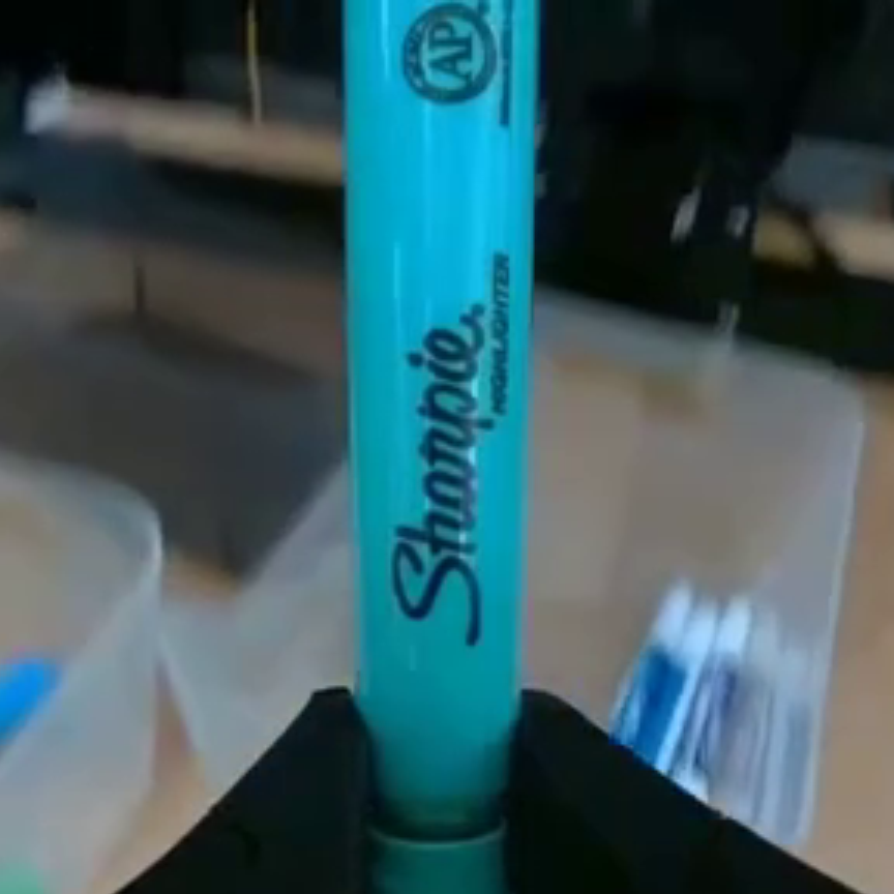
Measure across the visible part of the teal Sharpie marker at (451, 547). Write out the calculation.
Actual size ~ 1.5 cm
Edge pixels: (355, 547), (523, 547)
Apparent size = 523 - 355 = 168 px
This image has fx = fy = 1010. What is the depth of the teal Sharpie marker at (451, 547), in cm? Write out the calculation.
Depth = focal length * actual size / apparent size = 1010 * 1.5 / 168 = 9.0 cm
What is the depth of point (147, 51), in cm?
192.6
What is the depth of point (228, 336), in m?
0.451
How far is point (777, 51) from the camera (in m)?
0.405
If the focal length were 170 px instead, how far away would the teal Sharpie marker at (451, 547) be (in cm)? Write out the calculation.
Depth = focal length * actual size / apparent size = 170 * 1.5 / 168 = 1.5 cm
